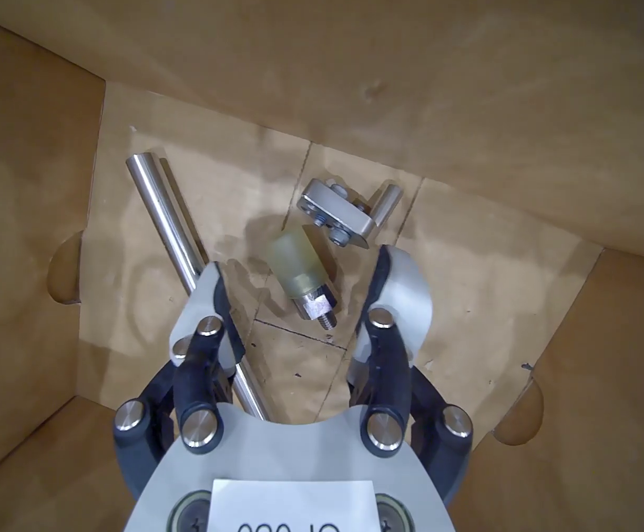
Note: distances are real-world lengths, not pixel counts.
- line length pixel 564,422 to pixel 448,310: 86 mm
- pixel 276,394 camera depth: 164 mm
- Euclidean pixel 344,337–pixel 512,241: 107 mm
- pixel 245,181 observed depth: 130 mm
- distance camera to pixel 564,422: 137 mm
- pixel 344,337 observed depth: 154 mm
